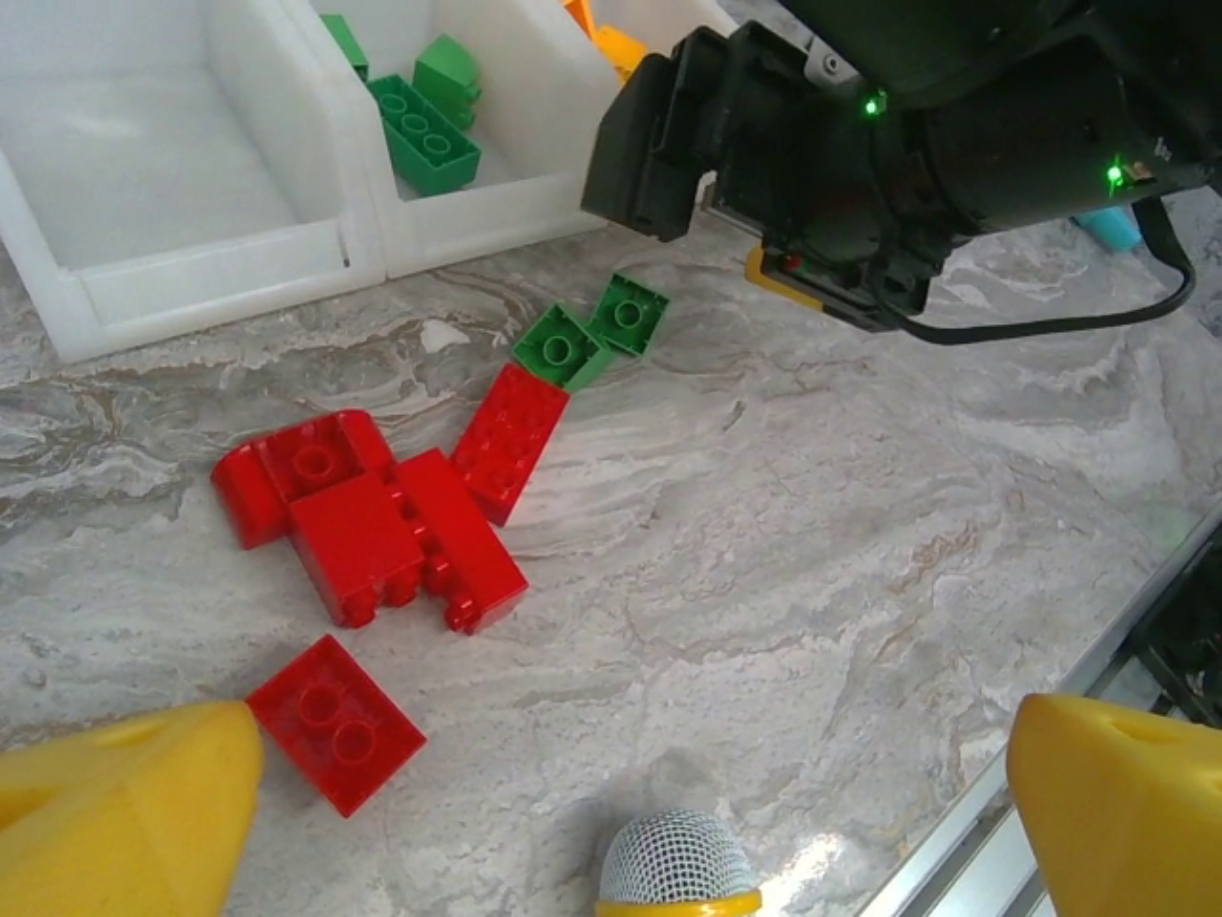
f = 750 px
Question: For this image, determine the depth of the red lego located at <472, 572>. Report lengths in metres. Leave out the unit.
Answer: 0.261

Question: Judging by the image, how wide do you think the green brick located at <558, 348> is? Report lengths in metres. Leave out the unit.
Answer: 0.036

Question: Could you tell me how long the red plastic brick located at <325, 711> is in the real world? Report lengths in metres. Leave out the unit.
Answer: 0.047

